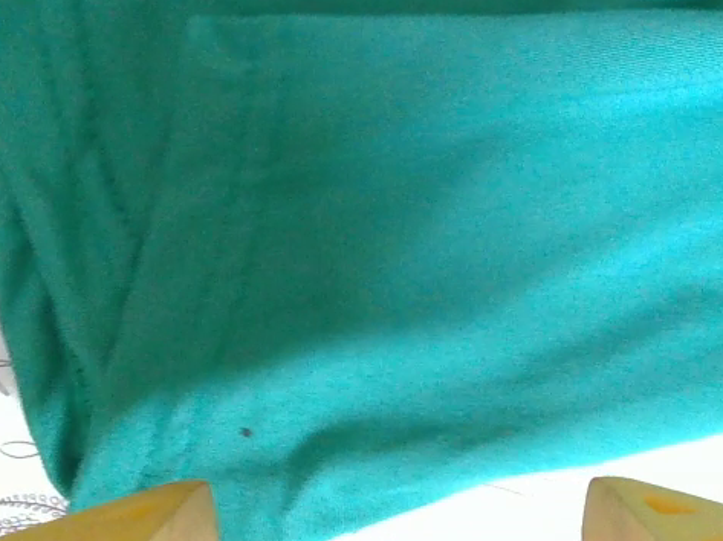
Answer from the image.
sensor-to-spot at column 684, row 307 distance ... 142 millimetres
estimated depth of the spot at column 138, row 168 ... 120 millimetres
range to the spot at column 333, row 245 ... 129 millimetres
depth to the spot at column 662, row 210 ... 138 millimetres
distance camera to the spot at column 323, row 239 ... 128 millimetres
